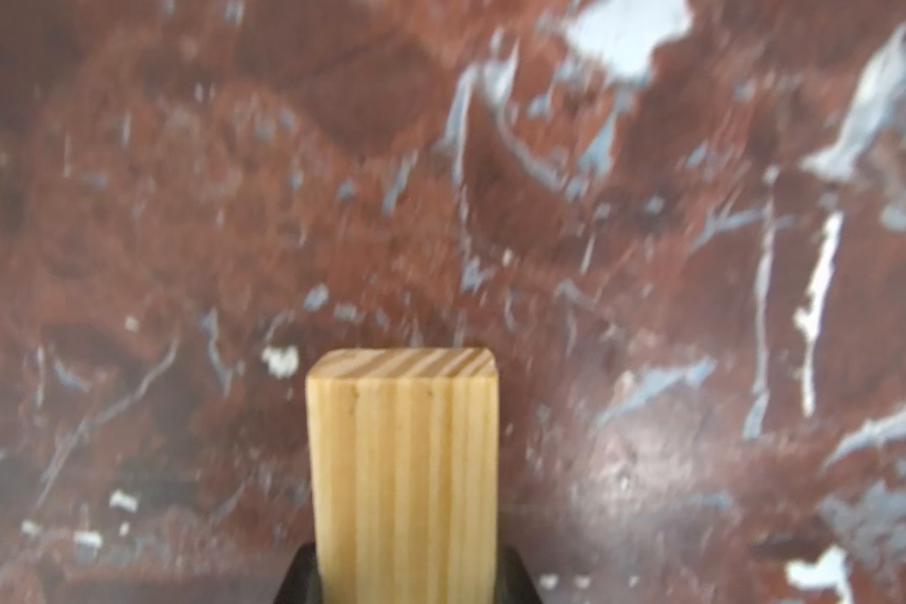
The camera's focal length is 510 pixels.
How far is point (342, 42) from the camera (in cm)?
8.0
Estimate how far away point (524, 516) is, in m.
0.096
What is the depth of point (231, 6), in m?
0.080
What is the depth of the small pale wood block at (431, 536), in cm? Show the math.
Physical size ≈ 2.9 cm
Opposite edges: (316, 536), (496, 536)
Apparent size = 496 − 316 = 180 px
Distance from the camera = focal length × physical size ÷ apparent size = 510 × 2.9 ÷ 180 = 8.2 cm
